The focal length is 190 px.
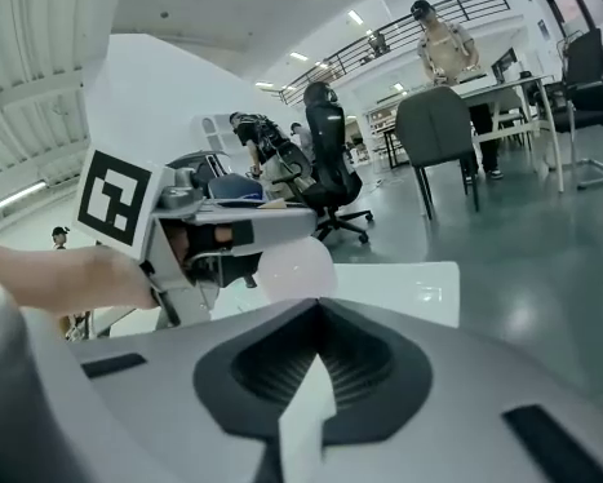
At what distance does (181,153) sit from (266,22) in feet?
17.298

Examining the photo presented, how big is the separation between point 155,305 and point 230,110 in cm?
334.4

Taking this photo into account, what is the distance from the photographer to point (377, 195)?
6.855 ft

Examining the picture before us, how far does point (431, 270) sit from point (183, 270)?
0.862ft

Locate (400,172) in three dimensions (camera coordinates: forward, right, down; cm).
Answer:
(257.3, 150.7, -100.5)

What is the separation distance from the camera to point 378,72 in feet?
11.619

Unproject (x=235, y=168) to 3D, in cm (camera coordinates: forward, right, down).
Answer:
(258.0, -96.1, -101.3)

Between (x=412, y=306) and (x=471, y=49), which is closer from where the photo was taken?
(x=412, y=306)

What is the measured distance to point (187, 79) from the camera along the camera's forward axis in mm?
2017

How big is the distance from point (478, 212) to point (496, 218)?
15.1 centimetres

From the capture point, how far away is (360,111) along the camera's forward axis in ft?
14.364

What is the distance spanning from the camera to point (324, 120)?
1.015 metres

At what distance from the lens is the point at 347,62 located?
13.331 feet

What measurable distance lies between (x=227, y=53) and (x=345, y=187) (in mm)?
6874

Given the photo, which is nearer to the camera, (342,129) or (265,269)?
(265,269)

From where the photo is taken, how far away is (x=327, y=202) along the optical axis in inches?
48.79

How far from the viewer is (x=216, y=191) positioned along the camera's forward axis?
1.197 metres

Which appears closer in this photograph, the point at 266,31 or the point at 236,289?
the point at 236,289

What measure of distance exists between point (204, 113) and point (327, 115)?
88.48 inches

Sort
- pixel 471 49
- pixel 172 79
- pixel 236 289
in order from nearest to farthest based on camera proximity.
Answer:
1. pixel 236 289
2. pixel 471 49
3. pixel 172 79

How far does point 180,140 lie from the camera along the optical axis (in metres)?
2.042

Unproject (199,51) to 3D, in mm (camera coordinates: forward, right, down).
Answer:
(3473, -3029, -5066)

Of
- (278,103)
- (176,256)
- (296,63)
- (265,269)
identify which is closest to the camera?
(176,256)
